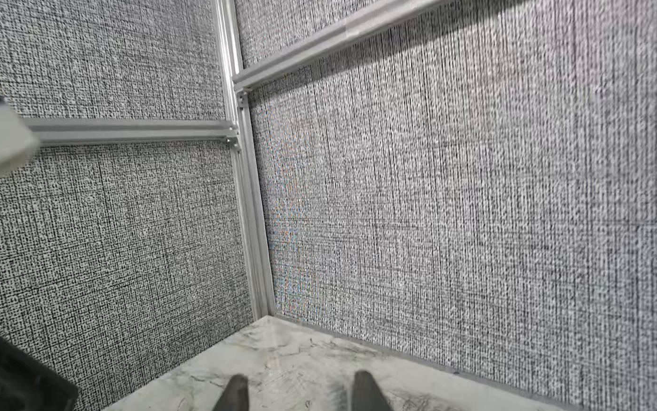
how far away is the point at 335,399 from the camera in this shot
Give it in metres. 0.433 metres
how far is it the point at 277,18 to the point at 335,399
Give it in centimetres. 61.4 centimetres
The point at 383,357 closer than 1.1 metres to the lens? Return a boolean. true
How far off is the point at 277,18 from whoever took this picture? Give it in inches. 23.8 inches
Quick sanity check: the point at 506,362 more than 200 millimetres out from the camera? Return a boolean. true
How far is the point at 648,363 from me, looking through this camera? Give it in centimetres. 34.9 centimetres
